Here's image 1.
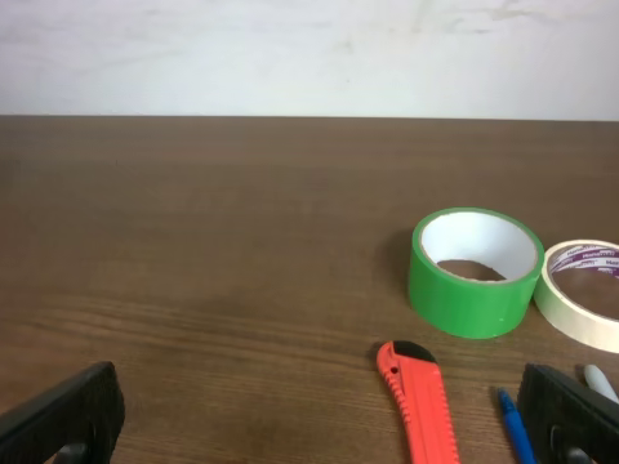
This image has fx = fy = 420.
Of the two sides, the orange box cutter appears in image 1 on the right.
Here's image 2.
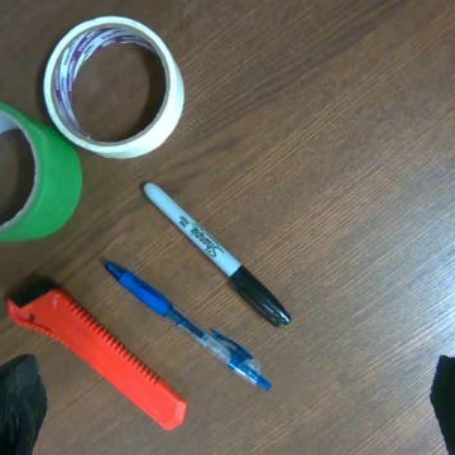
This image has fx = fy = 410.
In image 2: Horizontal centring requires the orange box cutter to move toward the right.
